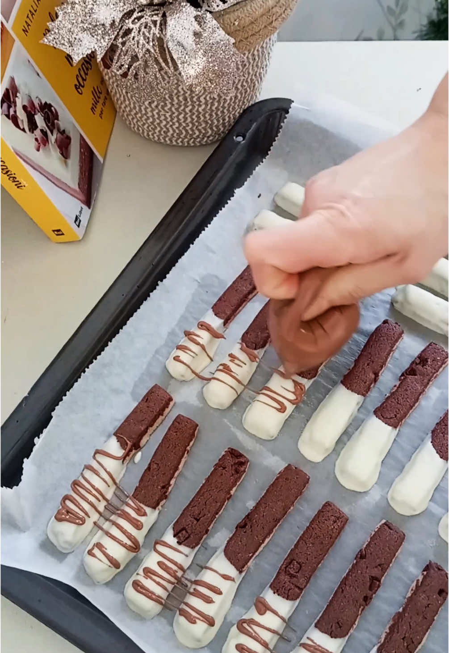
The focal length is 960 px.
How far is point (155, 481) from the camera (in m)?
0.68
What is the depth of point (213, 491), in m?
0.67
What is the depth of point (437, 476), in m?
0.67
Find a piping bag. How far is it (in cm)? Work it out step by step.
Pixel: (312, 331)
Opposite edges: (289, 376), (333, 267)
Size in the image = sqrt((333 - 289)^2 + (376 - 267)^2) = 118 px
Physical size ≈ 7.0 cm
Depth = focal length * physical size / size in the image = 960 * 7.0 / 118 = 56.9 cm
